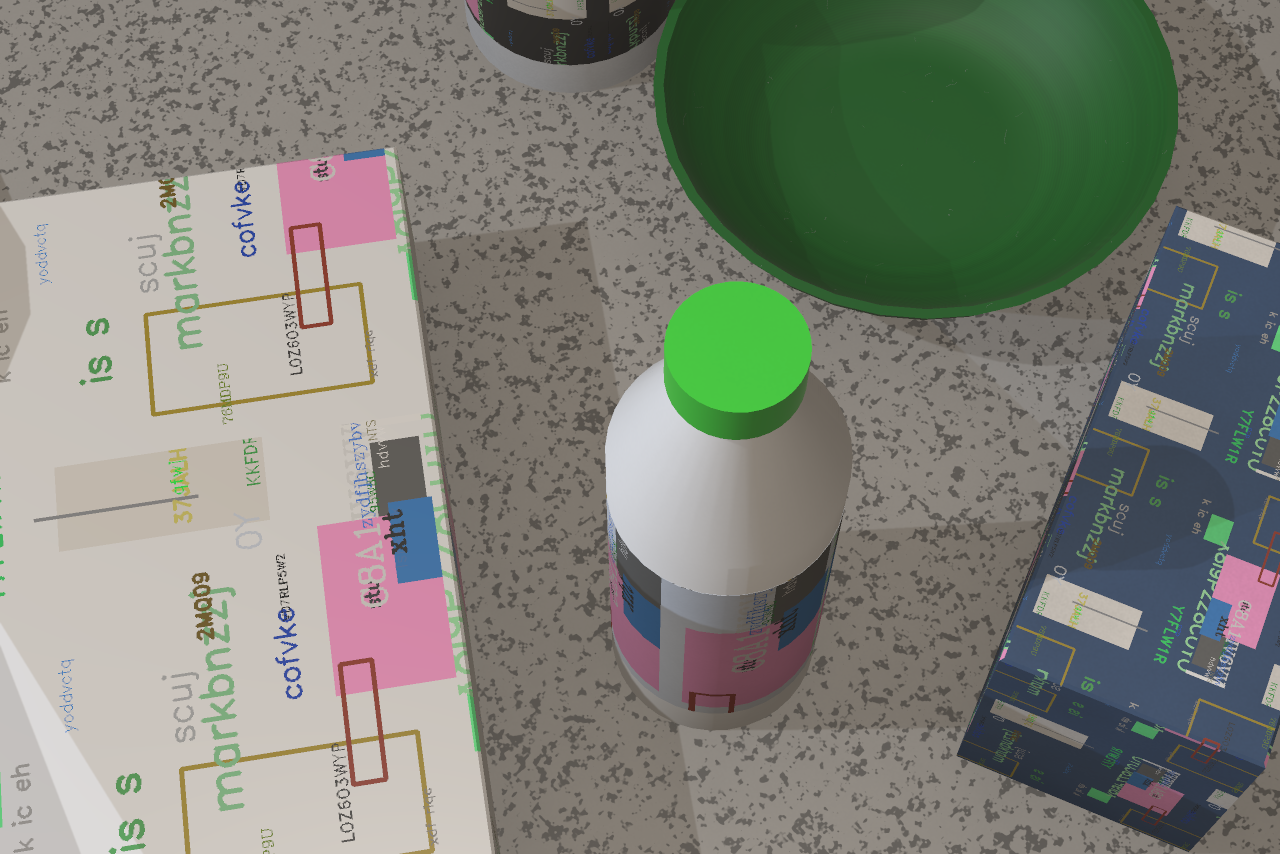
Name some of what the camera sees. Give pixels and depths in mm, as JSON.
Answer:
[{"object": "bowl", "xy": [918, 141], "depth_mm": 659}]

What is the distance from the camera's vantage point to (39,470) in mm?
558

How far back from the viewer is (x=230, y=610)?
1.778 ft

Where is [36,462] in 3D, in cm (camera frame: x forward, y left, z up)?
(55.9, 15.5, -0.9)

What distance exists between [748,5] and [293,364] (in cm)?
19.0

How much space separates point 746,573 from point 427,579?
101mm

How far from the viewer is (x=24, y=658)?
1.761ft

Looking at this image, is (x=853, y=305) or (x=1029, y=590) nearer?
(x=1029, y=590)

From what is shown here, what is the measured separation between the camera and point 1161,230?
65.0 centimetres

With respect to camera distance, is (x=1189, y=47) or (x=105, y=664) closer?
(x=105, y=664)

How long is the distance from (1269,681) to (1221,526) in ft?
0.13

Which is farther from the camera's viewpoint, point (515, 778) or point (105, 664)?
point (515, 778)

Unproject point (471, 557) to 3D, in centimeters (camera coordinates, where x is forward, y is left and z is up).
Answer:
(60.5, 4.7, -3.6)

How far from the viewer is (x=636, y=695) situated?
0.59 metres

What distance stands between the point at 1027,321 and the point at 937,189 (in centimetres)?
4.9

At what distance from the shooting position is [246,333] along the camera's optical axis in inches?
22.64

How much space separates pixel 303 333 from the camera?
0.57 m

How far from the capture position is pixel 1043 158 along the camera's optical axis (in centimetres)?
65.5
